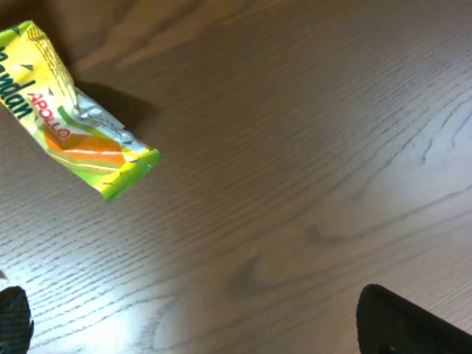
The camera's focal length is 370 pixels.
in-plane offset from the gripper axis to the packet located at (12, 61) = left: 95 millimeters / up: 48 millimeters
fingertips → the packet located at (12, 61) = 168 millimeters
